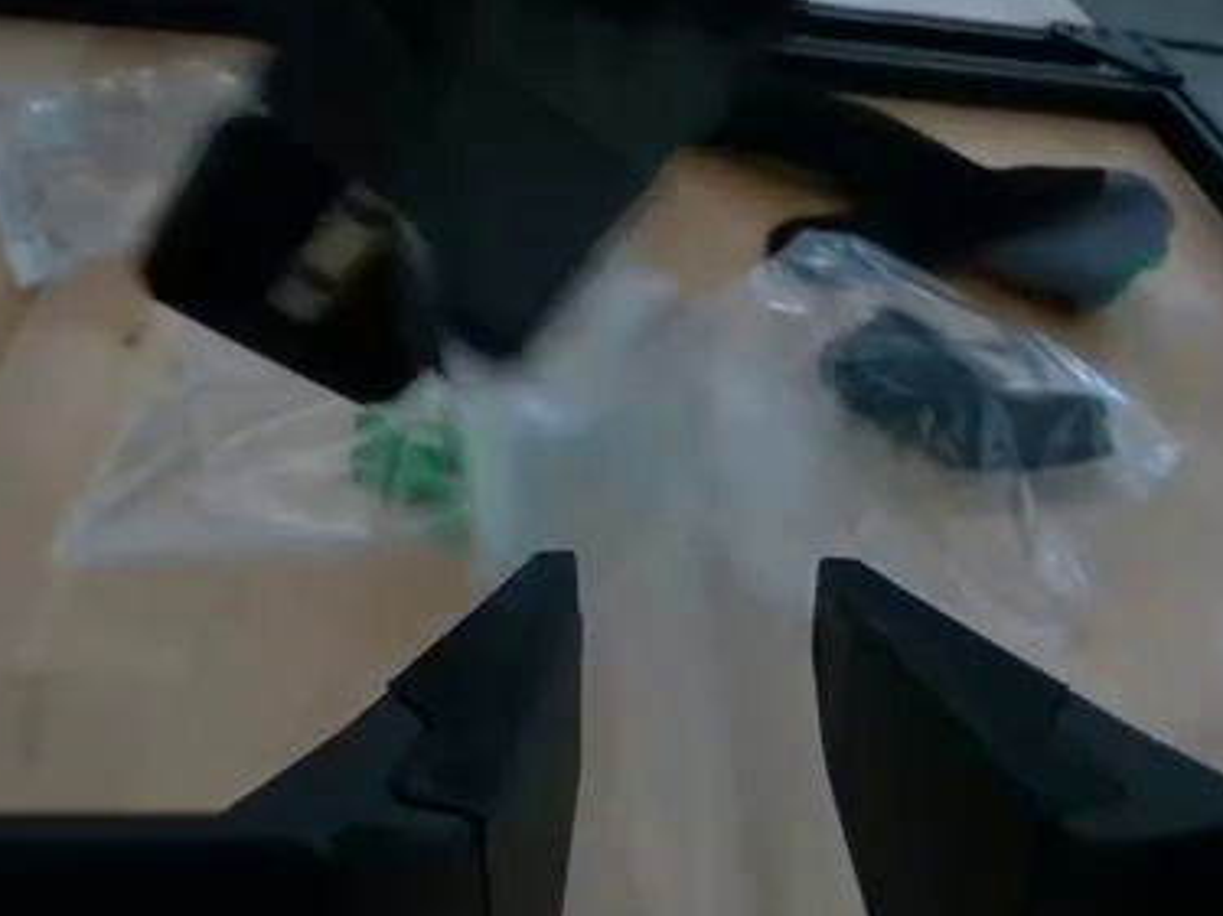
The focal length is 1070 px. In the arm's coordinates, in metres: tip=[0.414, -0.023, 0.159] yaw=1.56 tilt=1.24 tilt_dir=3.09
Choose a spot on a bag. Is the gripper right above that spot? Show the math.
Bag: pixel (653, 467)
Going straight down, the gripper lands: below the image
Offset right in the image ≈ 0.029 m
Offset up in the image ≈ 0.178 m
Image right, in the arm's axes = (cos(yaw), sin(yaw)) = (cos(1.56), sin(1.56)) = (0.011, 1.000)
Image up, in the arm's axes = (-sin(yaw), cos(yaw)) = (-1.000, 0.011)
Move = offset right · image right + offset up · image up = 0.029 · (0.011, 1.000) + 0.178 · (-1.000, 0.011) = (-0.178, 0.031) m
New position = tip + move = (0.414, -0.023) + (-0.178, 0.031) = (0.236, 0.008) m
Distance to move = √((-0.178)² + 0.031²) = 0.181 m
Lined up (within 0.02 m)? 0.181 ≥ 0.02, so no
